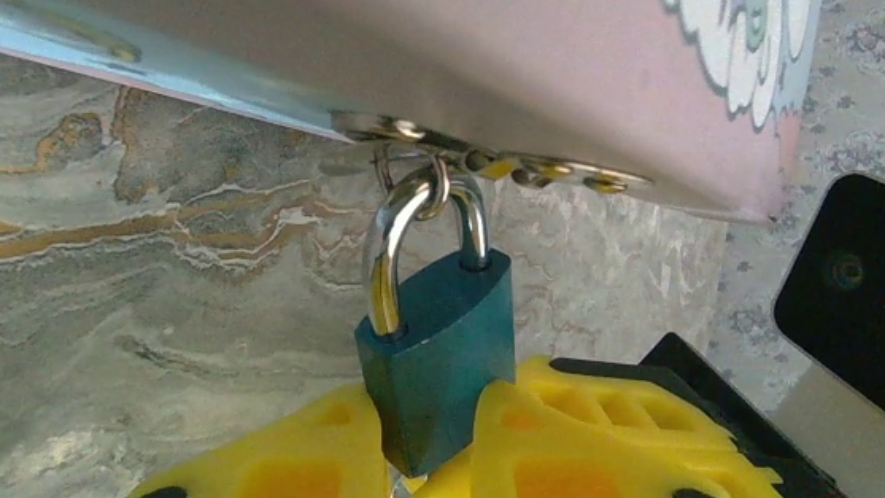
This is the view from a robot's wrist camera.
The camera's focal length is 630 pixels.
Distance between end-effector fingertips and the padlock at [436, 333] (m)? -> 0.021
